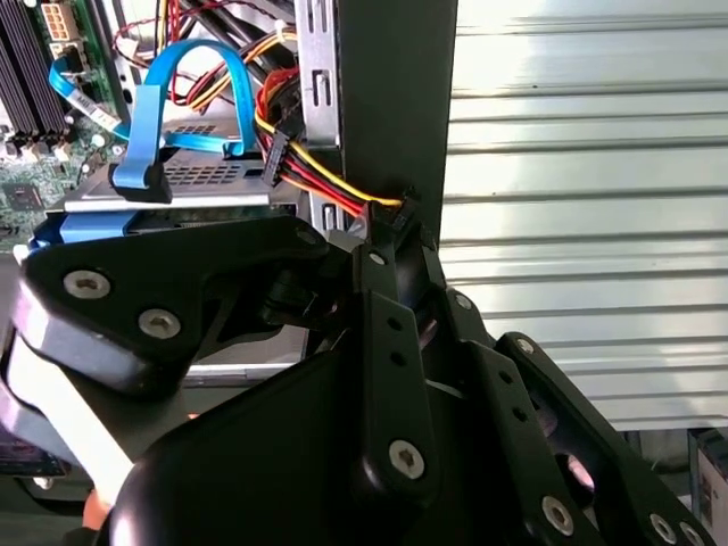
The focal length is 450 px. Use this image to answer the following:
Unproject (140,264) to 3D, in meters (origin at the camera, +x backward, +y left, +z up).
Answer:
(-0.080, 0.040, 0.001)

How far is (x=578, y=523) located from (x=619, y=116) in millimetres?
334

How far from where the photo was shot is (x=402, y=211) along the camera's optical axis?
149 millimetres

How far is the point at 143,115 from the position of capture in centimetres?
13.1

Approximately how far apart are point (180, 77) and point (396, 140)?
212mm

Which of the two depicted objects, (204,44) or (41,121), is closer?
(204,44)

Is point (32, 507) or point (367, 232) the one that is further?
point (32, 507)

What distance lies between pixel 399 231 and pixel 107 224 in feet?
0.415

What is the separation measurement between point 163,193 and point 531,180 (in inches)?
11.54

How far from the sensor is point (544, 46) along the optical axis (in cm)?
29.7

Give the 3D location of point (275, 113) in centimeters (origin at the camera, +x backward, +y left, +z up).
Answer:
(-16.8, 3.3, 5.9)

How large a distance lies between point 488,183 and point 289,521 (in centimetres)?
32.8

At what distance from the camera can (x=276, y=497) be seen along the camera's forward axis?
6.0cm

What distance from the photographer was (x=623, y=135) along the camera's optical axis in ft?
1.090

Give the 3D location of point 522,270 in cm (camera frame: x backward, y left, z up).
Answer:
(-39.7, -14.1, 0.1)

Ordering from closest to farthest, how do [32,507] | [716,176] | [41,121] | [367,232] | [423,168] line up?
[367,232], [423,168], [41,121], [716,176], [32,507]

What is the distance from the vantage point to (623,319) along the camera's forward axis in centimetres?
42.9

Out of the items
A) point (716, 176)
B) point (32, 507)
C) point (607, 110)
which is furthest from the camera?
point (32, 507)

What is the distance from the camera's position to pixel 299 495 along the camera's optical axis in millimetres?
62

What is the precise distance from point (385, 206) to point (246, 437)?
101 mm

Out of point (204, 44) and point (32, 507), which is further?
point (32, 507)

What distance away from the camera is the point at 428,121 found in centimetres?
15.0

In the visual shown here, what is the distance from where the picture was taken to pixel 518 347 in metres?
0.117
